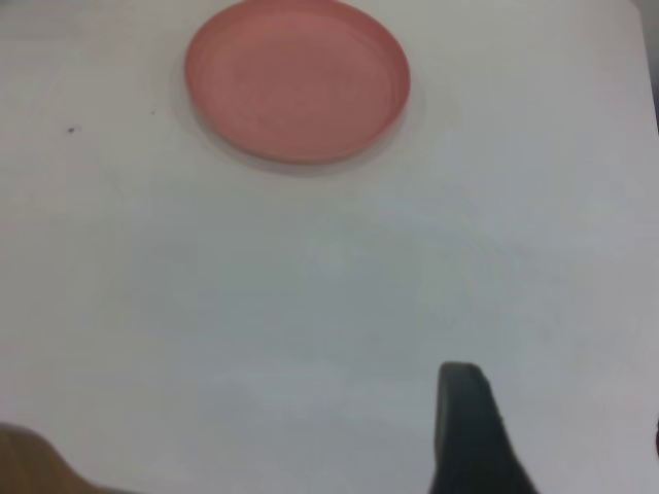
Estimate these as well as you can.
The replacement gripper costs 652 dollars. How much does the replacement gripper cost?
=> 652 dollars
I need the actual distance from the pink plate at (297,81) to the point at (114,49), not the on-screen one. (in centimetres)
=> 17.1
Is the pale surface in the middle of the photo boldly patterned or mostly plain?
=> It is mostly plain, with a few faint marks.
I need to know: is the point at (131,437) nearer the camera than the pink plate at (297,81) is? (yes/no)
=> Yes
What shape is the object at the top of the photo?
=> It is round, appearing as an oval from this angle.
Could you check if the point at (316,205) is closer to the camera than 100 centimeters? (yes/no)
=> Yes
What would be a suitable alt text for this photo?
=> A pink plate rests on a pale tabletop, with dark gripper parts at the edge of the view.
